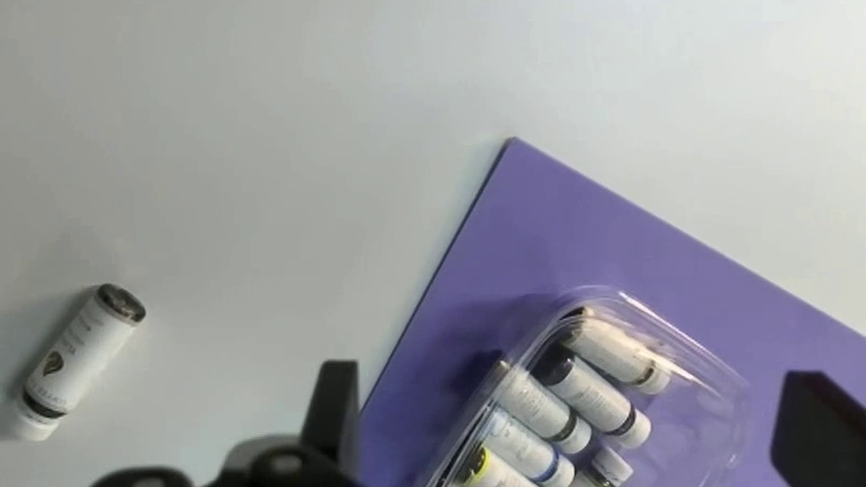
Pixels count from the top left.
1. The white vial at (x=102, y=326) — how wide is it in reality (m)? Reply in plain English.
0.02 m, roughly.
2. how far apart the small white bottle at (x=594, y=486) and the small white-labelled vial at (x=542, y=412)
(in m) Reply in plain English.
Close to 0.07 m.
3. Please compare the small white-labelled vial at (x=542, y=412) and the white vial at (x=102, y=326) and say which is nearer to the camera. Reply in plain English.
It looks like the white vial is nearer.
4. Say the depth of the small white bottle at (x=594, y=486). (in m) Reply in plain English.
I'd estimate 0.45 m.
